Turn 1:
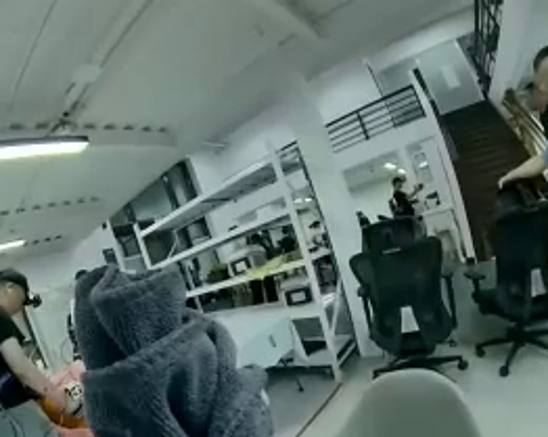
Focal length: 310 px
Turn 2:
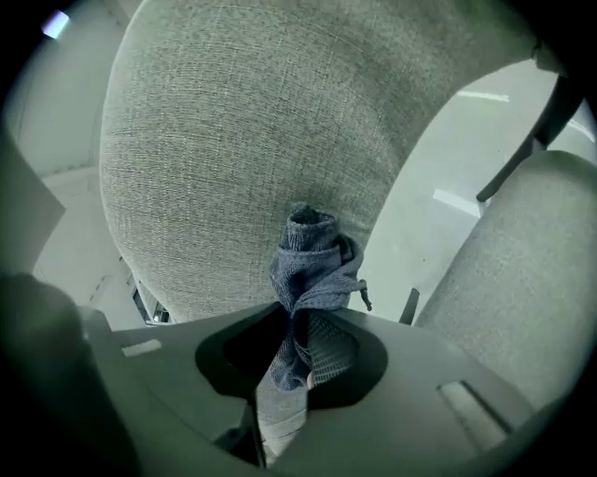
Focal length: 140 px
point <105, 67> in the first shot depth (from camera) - 2.24 meters.
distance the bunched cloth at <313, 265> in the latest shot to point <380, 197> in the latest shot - 0.09 meters.
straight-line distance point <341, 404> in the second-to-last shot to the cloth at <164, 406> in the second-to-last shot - 2.29 meters.
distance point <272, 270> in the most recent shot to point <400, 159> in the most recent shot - 0.14 meters.
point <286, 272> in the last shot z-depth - 0.10 meters.
